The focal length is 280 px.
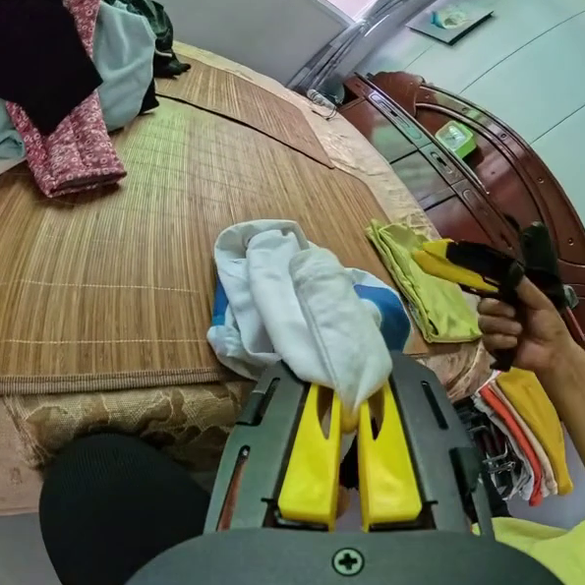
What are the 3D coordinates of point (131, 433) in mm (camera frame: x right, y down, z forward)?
(-168, 128, 232)

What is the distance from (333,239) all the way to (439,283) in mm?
413

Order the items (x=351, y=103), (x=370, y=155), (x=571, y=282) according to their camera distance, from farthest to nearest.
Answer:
(x=351, y=103), (x=370, y=155), (x=571, y=282)

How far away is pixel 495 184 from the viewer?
107.7cm

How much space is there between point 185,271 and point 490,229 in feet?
3.696

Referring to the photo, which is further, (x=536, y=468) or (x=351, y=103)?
(x=351, y=103)

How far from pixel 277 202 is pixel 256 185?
64 millimetres

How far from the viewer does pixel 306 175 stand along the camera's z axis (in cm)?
82.8

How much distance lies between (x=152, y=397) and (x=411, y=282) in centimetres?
65.6

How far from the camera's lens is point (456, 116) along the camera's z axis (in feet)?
4.196

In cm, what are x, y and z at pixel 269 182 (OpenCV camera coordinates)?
(-6.2, -27.1, 67.0)

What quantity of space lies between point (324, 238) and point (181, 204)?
325 millimetres

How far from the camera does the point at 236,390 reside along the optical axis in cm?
30.8

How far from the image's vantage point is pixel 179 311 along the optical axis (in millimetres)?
330

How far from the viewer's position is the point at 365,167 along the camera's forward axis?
125.3cm

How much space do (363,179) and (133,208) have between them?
102.6cm

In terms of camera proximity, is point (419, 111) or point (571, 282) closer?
point (571, 282)

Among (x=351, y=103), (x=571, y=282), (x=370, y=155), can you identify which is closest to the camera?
(x=571, y=282)

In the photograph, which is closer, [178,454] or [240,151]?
[178,454]

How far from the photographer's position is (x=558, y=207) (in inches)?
32.35

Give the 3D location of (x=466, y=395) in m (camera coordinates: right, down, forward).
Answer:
(0.532, 0.307, 0.693)

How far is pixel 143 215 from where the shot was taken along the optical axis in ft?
1.290

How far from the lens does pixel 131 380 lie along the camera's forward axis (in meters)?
0.248
